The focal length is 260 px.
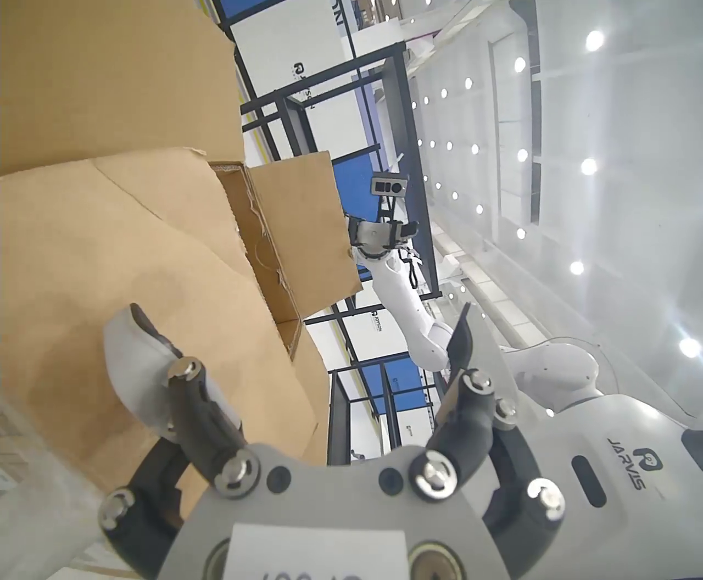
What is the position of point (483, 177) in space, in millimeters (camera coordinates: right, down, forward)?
(3097, -2482, 5397)

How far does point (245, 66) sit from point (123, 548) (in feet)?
10.729

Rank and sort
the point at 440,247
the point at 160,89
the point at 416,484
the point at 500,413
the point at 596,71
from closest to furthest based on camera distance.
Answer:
the point at 416,484 → the point at 500,413 → the point at 160,89 → the point at 596,71 → the point at 440,247

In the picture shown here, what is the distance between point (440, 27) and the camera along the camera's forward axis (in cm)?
414.4

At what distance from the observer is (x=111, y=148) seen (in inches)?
5.34

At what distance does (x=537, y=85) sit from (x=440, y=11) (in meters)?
1.931

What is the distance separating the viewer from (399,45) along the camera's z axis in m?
0.632

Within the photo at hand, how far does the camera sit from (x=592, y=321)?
14.532 ft

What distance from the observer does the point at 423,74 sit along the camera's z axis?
17.369 feet

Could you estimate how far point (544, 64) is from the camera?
143.07 inches

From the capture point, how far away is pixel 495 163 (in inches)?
198.18

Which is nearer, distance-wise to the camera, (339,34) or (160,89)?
(160,89)

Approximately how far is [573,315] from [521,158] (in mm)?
3042

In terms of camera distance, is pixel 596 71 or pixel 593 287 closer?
pixel 596 71

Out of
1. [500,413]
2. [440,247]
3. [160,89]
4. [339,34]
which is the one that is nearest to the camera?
[500,413]

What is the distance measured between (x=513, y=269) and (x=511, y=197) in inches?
58.54

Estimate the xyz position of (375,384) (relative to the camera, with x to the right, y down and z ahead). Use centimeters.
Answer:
(55.4, 124.3, 365.3)

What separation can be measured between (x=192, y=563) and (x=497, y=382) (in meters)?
0.094

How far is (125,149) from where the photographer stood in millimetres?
145

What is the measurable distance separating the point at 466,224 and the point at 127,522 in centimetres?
709.9

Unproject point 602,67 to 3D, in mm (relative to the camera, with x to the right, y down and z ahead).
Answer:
(3473, -2968, 2962)

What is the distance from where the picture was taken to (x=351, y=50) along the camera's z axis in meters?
2.241

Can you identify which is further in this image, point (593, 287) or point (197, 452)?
point (593, 287)
